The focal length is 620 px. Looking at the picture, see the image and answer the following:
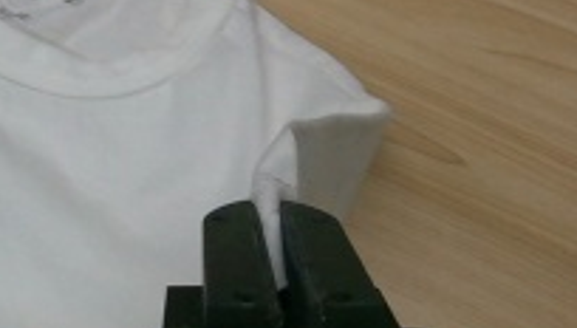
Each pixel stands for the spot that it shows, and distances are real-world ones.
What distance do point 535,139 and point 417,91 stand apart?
0.138 ft

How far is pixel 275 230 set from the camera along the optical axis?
0.342 ft

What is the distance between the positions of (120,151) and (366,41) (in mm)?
96

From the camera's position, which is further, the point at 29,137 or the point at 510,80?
the point at 510,80

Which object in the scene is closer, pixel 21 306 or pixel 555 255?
pixel 21 306

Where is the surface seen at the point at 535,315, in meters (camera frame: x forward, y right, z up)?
(0.191, 0.073, -0.046)

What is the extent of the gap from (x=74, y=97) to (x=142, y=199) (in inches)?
1.81

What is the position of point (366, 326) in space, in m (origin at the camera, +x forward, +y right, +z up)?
(0.075, 0.009, -0.020)

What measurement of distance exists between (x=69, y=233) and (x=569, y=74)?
0.590 ft

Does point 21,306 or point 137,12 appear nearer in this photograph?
point 21,306

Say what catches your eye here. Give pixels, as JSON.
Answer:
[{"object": "sleeve", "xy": [326, 156]}]

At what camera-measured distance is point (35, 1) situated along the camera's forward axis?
22.5 cm

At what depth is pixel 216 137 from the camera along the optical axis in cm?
20.7

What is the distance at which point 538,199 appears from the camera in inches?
8.21

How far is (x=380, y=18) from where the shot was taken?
0.769ft

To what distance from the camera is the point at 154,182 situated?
19.8cm

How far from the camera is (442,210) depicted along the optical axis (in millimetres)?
203

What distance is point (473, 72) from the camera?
0.747ft
